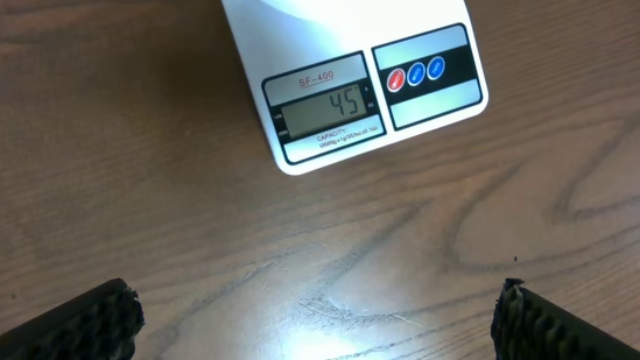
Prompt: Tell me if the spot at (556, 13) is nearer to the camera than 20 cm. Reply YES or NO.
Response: NO

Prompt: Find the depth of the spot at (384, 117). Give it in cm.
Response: Close to 24.4 cm.

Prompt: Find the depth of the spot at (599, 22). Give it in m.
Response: Estimated at 0.288 m.

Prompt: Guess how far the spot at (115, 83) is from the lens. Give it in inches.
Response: About 9.3 in from the camera.

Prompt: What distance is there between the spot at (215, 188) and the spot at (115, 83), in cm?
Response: About 9.0 cm apart.

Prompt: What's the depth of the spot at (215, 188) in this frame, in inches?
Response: Roughly 9.6 in.

